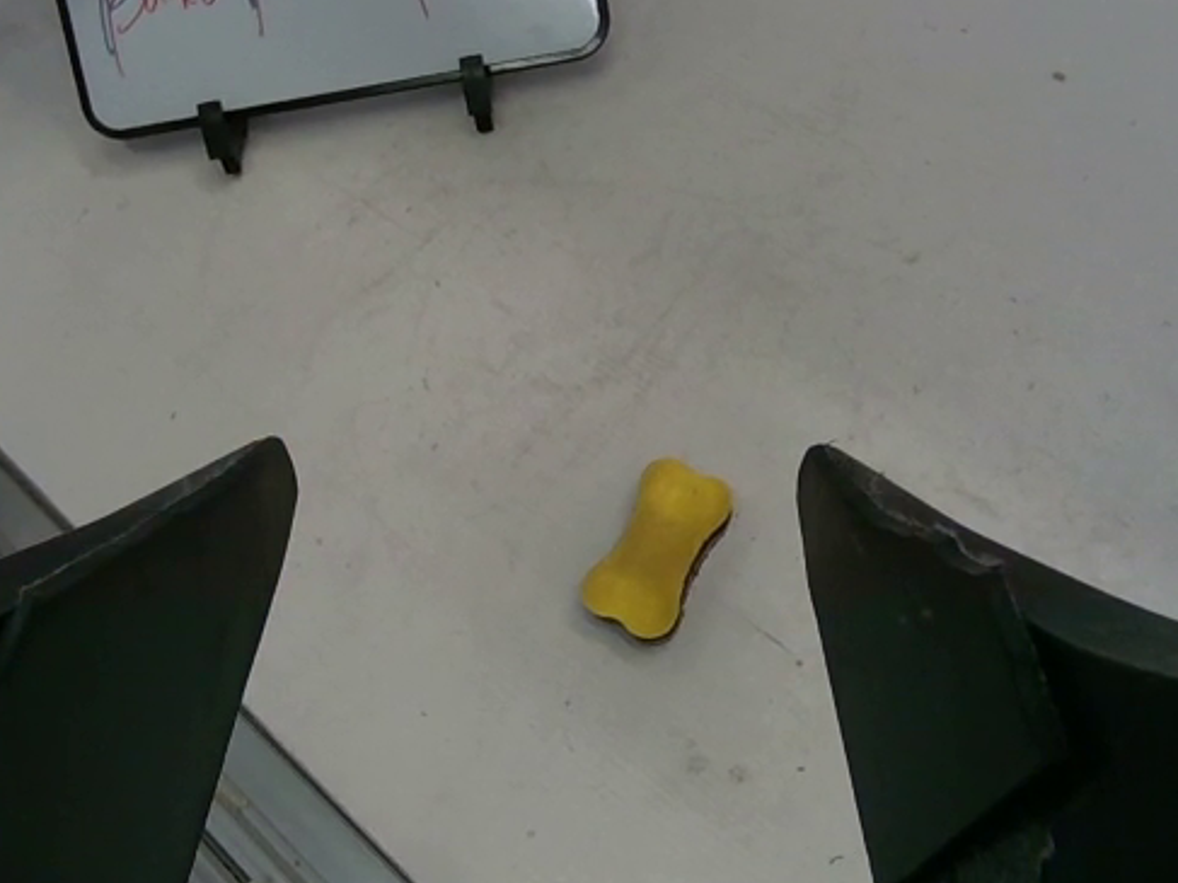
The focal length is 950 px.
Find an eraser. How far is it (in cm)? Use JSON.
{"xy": [656, 547], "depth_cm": 38.5}
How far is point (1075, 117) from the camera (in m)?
0.474
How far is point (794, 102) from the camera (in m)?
0.504
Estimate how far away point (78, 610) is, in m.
0.087
